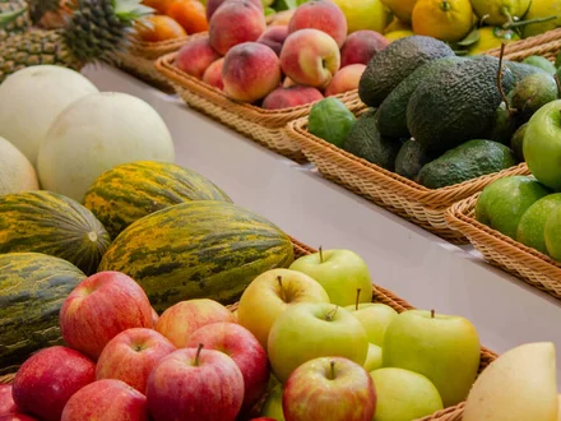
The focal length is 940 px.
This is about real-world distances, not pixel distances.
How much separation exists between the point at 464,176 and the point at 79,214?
2.80 ft

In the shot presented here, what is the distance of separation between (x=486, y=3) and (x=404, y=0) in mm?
269

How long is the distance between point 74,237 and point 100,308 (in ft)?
1.96

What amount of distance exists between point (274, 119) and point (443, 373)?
4.45 ft

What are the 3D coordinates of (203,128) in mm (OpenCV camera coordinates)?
(-239, -255, 2897)

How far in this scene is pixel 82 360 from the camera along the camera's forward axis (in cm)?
130

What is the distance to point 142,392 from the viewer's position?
4.02 feet

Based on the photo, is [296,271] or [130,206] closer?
[296,271]

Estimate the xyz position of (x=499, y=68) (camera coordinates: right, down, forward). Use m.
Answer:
(0.49, -0.32, 2.13)

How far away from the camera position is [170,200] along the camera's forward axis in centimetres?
199

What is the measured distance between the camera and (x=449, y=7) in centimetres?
281

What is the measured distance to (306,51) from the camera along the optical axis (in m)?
2.67

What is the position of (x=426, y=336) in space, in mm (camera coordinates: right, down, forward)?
(206, 177, 1325)

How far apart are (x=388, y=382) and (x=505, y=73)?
1138 mm

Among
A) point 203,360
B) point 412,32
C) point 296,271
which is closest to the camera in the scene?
point 203,360

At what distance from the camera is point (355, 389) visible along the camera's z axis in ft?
3.71

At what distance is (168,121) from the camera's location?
10.1 feet

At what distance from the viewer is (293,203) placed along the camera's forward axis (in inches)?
98.3

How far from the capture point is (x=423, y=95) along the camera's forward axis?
2154mm

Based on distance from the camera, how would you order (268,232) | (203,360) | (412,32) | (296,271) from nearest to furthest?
(203,360) < (296,271) < (268,232) < (412,32)

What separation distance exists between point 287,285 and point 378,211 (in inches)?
33.5

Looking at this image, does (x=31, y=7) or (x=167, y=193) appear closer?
(x=167, y=193)

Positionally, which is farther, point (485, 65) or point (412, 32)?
point (412, 32)
